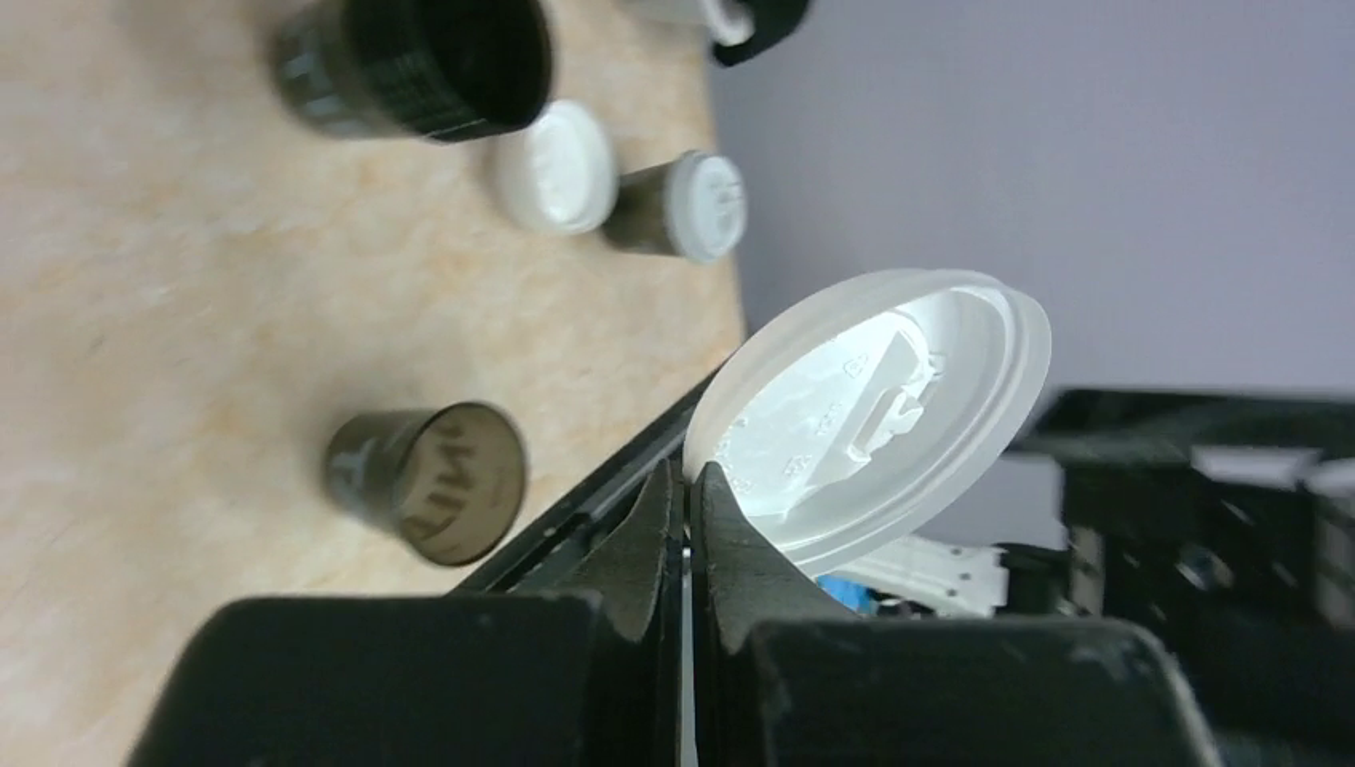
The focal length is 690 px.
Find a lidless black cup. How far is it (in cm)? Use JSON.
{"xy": [392, 67], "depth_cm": 29.3}
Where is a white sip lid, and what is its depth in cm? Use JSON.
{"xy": [552, 158], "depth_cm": 48.9}
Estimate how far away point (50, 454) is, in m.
0.291
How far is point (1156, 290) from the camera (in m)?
0.667
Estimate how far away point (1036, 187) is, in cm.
68.4
